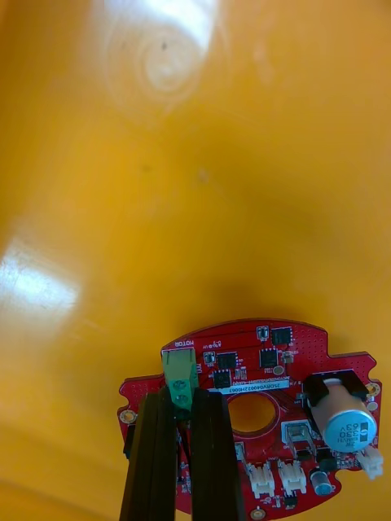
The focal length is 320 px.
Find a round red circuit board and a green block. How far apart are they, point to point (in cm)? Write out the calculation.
Round red circuit board: pixel (270, 378), depth ≈ 11.2 cm
Green block: pixel (180, 374), depth ≈ 10.2 cm
Difference across the image ≈ 3.2 cm
Depth difference = 11.2 - 10.2 = 1.0 cm
Straight-line distance = √(difference across the image² + depth difference²) = √(3.2² + 1.0²) = 3.4 cm
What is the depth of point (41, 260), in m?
0.116
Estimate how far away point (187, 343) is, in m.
0.109
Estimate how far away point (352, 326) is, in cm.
12.3
